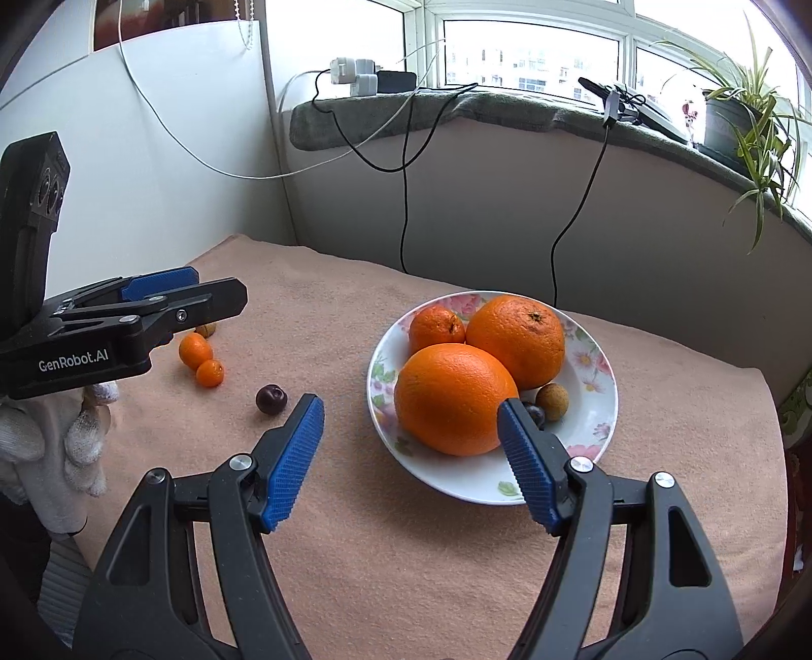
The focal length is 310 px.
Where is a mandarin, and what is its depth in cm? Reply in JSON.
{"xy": [436, 327], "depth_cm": 21.5}
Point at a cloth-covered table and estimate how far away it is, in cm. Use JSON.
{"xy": [457, 558], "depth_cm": 14.0}
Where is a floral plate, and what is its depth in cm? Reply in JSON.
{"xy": [599, 406], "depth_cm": 18.2}
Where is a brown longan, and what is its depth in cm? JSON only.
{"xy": [552, 400], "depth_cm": 19.1}
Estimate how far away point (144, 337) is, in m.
0.08
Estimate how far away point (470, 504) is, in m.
0.17
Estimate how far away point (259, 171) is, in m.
0.47
